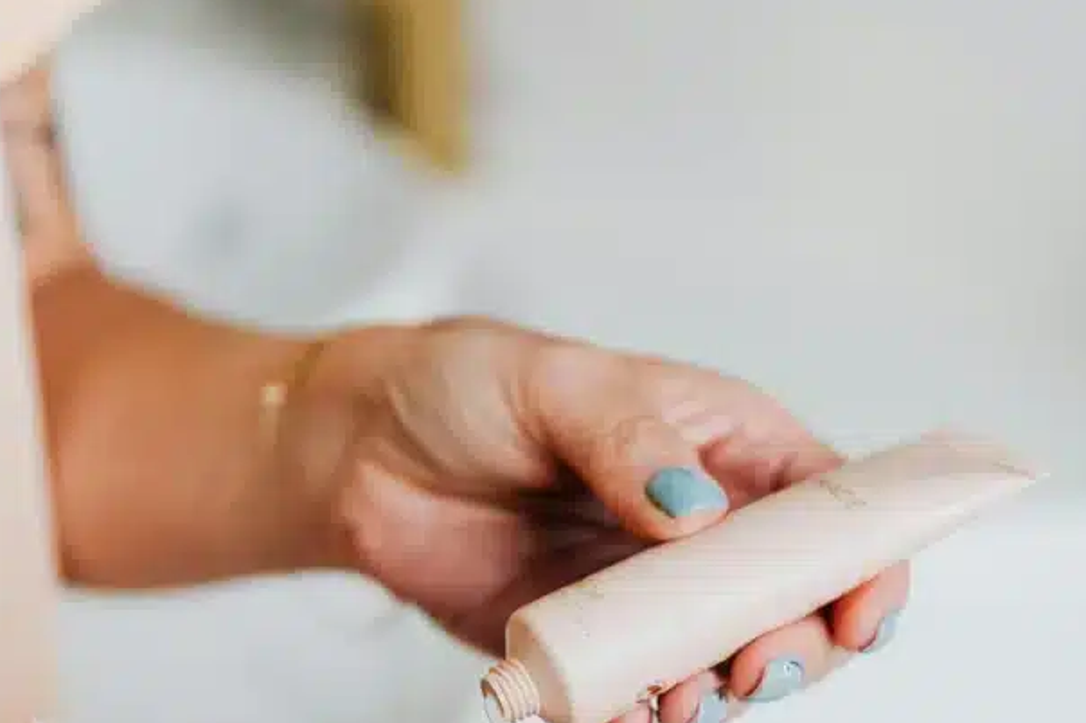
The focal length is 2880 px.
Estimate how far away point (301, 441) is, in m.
0.77
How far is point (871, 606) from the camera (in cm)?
65.4
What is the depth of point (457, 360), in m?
0.71
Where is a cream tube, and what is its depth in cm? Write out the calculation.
Location: (738, 581)
Edges: (488, 698), (1007, 455)
Apparent span = √((1007 − 488)² + (698 − 455)²) = 573 px
Physical span ≈ 12.2 cm
Distance from the camera = focal length × physical span / apparent span = 2880 × 12.2 / 573 = 61.3 cm
